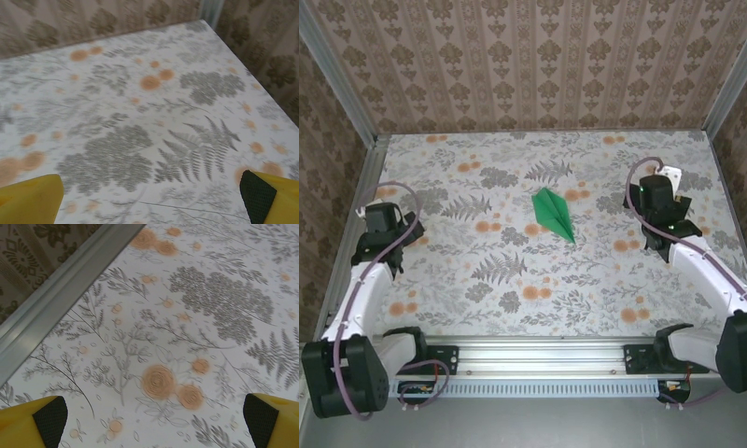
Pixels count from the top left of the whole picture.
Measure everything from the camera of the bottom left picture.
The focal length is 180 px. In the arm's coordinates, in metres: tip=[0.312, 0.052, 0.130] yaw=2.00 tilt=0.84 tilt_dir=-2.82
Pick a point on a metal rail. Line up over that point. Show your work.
Metal rail: at (56, 303)
Where the gripper would land: (142, 406)
Gap right in the picture: about -0.113 m
Gap up in the picture: about 0.128 m
Picture right, in the arm's axes = (cos(yaw), sin(yaw)) = (cos(2.00), sin(2.00)) = (-0.416, 0.909)
Picture up, in the arm's axes = (-sin(yaw), cos(yaw)) = (-0.909, -0.416)
Move = gap right * picture right + gap up * picture up = -0.113 * (-0.416, 0.909) + 0.128 * (-0.909, -0.416) = (-0.069, -0.156) m
Target = tip + move = (0.312, 0.052) + (-0.069, -0.156) = (0.243, -0.104) m
Distance to move = sqrt((-0.069)^2 + (-0.156)^2) = 0.171 m
Already lined up (within 0.02 m)? 0.171 >= 0.02, so no
